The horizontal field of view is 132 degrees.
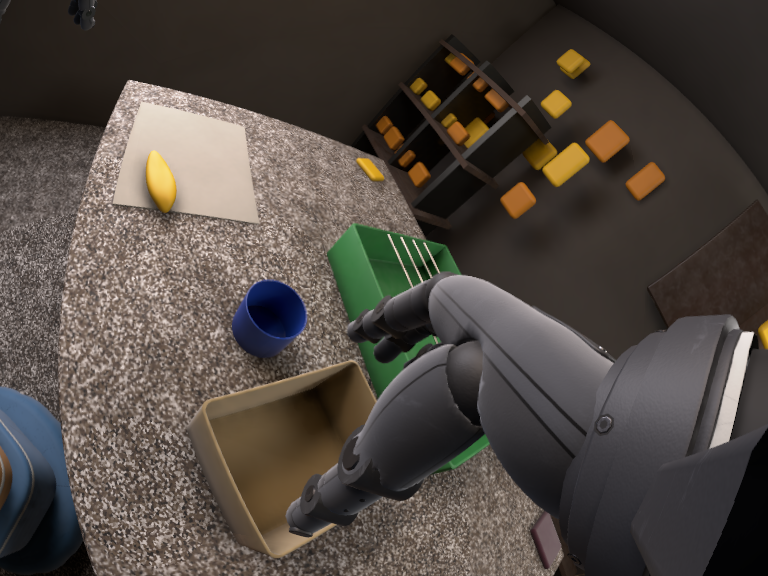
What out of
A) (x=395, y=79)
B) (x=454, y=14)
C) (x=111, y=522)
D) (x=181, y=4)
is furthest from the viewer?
(x=395, y=79)

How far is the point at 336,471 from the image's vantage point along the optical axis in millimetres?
106

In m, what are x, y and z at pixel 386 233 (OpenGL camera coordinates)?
(0.007, 0.151, -0.914)

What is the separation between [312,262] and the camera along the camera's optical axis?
2.771 feet

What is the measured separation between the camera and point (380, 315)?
170 mm

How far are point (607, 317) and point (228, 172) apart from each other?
175.7 centimetres

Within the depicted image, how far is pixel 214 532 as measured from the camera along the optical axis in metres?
0.364

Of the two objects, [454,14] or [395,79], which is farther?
[395,79]

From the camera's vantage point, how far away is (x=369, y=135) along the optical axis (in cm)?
207.3

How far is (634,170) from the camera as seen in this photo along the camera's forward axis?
1320mm

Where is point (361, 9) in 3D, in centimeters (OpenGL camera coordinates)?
(-12.5, 154.6, -138.8)

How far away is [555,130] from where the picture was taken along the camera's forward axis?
1.634 m

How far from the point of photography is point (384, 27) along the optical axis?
153.4cm

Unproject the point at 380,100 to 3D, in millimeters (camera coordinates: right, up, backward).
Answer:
(-24, 1286, -2032)

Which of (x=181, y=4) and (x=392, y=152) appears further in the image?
(x=392, y=152)

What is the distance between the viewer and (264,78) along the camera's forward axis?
1.583 metres

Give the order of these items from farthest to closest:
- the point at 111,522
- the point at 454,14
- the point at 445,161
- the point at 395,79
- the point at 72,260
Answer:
the point at 445,161
the point at 395,79
the point at 454,14
the point at 72,260
the point at 111,522

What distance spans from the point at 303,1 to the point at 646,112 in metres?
1.925

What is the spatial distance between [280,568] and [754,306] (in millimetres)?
1852

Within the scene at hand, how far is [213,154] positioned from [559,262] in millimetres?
1682

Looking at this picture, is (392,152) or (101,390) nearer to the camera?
(101,390)

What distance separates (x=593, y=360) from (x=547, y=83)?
2271 mm

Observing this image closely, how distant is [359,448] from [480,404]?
0.045 meters
